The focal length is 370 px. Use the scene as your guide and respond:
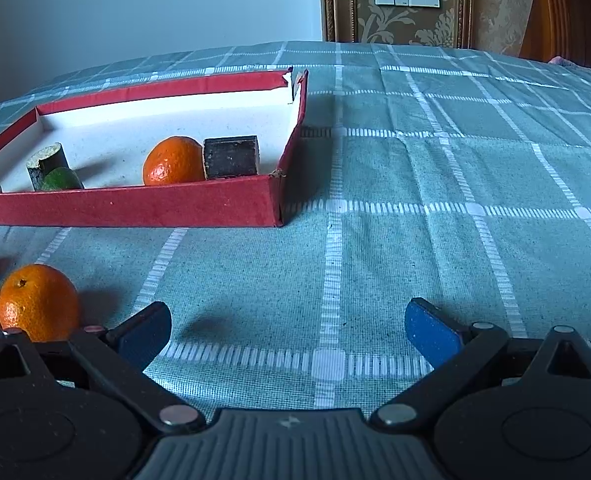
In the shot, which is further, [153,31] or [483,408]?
[153,31]

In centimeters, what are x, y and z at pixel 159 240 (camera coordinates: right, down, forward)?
(-7.9, 0.1, 20.7)

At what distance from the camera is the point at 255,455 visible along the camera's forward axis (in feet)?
0.160

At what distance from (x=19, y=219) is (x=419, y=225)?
0.904 ft

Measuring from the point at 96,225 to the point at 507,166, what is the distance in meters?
0.300

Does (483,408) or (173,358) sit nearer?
(483,408)

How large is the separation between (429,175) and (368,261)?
97mm

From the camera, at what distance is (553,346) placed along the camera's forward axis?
70mm

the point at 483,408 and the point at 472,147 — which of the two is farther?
the point at 472,147

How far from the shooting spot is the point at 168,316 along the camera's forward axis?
0.434 ft

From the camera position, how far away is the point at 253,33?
31.64 inches

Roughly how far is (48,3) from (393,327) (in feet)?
3.381

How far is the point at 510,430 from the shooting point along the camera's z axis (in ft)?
0.159

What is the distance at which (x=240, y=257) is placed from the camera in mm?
195

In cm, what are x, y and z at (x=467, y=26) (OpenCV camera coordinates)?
(46.0, -55.6, 78.5)

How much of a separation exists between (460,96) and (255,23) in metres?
0.627

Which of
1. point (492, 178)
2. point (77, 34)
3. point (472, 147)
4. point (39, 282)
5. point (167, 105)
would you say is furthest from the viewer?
point (77, 34)

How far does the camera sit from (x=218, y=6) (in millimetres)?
746

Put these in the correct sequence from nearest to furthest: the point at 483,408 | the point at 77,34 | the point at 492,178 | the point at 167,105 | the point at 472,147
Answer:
the point at 483,408 → the point at 492,178 → the point at 472,147 → the point at 167,105 → the point at 77,34

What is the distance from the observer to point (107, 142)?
1.033 feet

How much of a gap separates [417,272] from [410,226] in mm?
36

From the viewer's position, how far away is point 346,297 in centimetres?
16.9

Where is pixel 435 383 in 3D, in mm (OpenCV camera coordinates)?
(28, 29, 66)
